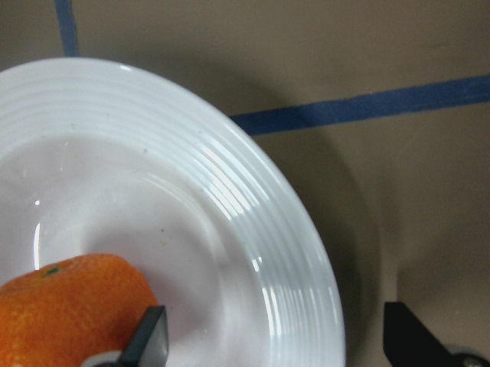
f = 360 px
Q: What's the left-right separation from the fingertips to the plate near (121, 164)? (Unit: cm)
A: left 6.6
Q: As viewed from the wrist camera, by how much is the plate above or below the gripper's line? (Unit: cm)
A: up 6.6
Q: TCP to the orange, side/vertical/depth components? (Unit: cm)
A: left 7.4, up 1.5, back 3.0
